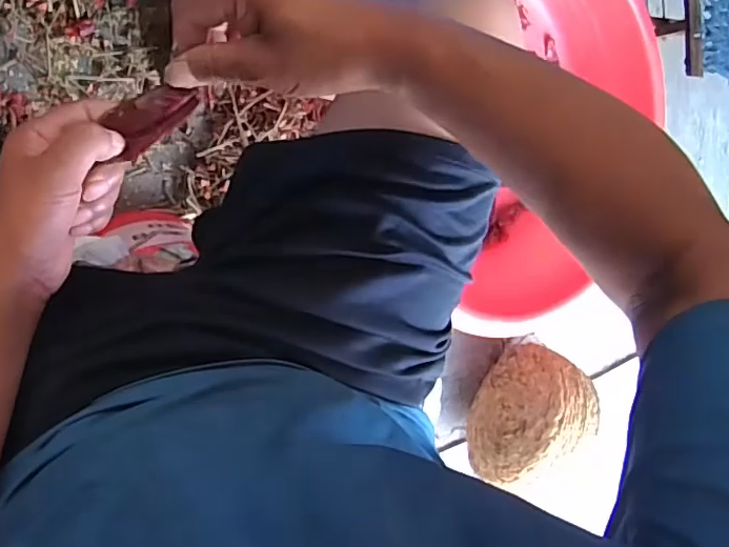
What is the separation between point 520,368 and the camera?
1.22 m

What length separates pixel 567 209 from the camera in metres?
0.34

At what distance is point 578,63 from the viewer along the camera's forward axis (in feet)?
3.81

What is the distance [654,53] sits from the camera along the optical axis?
103.9cm

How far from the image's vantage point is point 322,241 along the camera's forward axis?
1.456 feet

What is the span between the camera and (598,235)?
0.34 metres

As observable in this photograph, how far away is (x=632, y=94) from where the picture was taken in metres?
1.12

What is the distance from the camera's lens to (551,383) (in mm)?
1144
